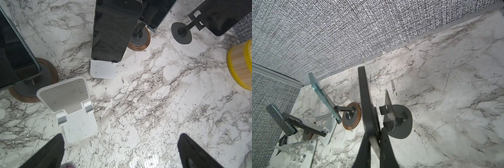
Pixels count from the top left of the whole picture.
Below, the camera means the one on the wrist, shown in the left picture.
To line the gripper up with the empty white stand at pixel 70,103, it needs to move eight centimetres left.
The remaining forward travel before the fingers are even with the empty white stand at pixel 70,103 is ten centimetres.
